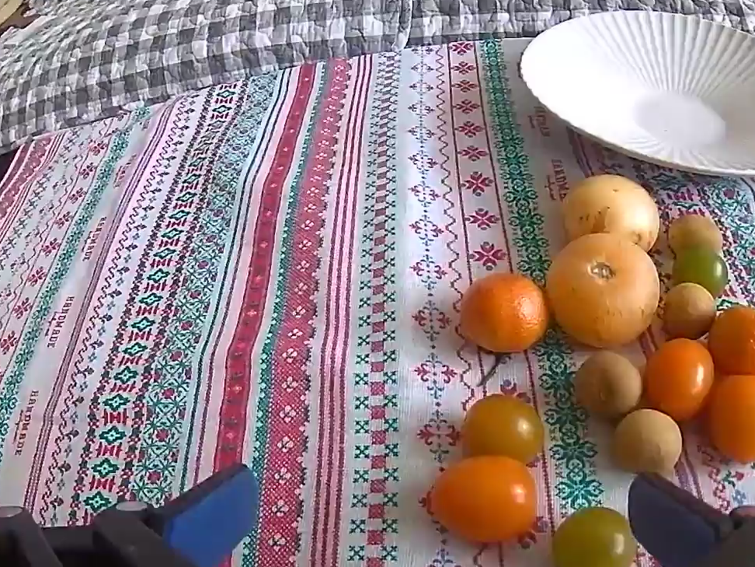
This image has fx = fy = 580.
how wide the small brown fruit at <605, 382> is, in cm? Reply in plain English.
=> 3cm wide.
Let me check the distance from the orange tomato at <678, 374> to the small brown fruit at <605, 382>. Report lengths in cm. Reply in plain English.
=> Straight line: 3cm.
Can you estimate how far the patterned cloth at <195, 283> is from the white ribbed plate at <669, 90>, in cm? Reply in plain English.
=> 34cm
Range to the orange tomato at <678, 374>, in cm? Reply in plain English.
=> About 22cm from the camera.
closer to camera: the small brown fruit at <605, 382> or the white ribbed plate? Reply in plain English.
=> Going with the small brown fruit.
